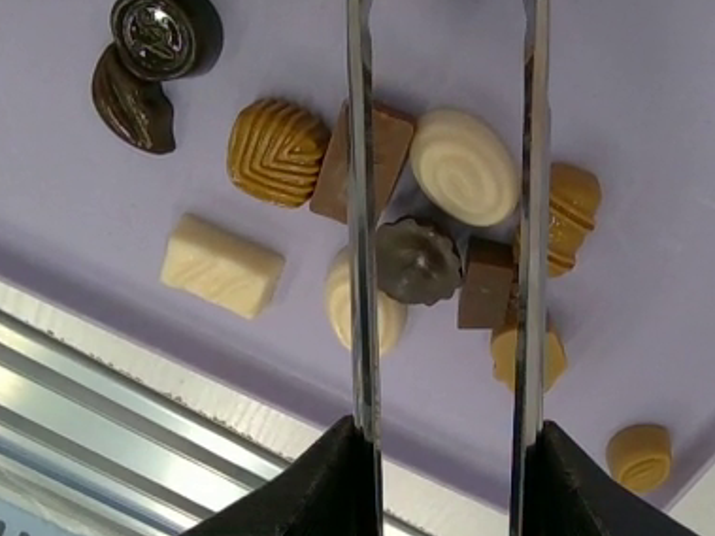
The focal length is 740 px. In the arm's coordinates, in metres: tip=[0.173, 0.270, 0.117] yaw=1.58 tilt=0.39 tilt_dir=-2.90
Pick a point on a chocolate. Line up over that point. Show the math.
Chocolate: pixel (166, 25)
Spot straight below the gripper: (479, 274)
Gap right in the image ≈ -0.085 m
Gap up in the image ≈ 0.068 m
Image right, in the arm's axes = (cos(yaw), sin(yaw)) = (cos(1.58), sin(1.58)) = (-0.009, 1.000)
Image up, in the arm's axes = (-sin(yaw), cos(yaw)) = (-1.000, -0.009)
Move = gap right × image right + gap up × image up = -0.085 × (-0.009, 1.000) + 0.068 × (-1.000, -0.009) = (-0.067, -0.086) m
Goal = tip + move = (0.173, 0.270) + (-0.067, -0.086) = (0.106, 0.184) m
Length of the move = √((-0.067)² + (-0.086)²) = 0.109 m
Lined up already (within 0.02 m)? 0.109 ≥ 0.02, so no
